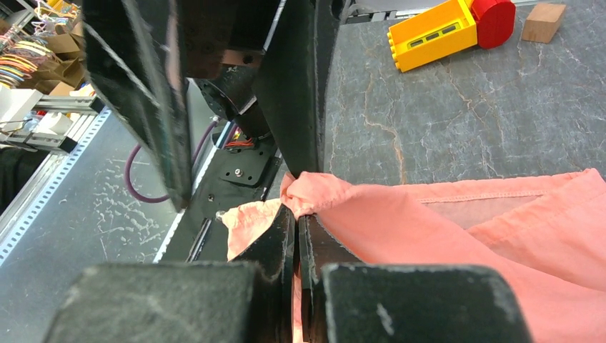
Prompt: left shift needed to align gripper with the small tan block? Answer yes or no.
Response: no

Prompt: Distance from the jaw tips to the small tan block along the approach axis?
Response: 27.5 cm

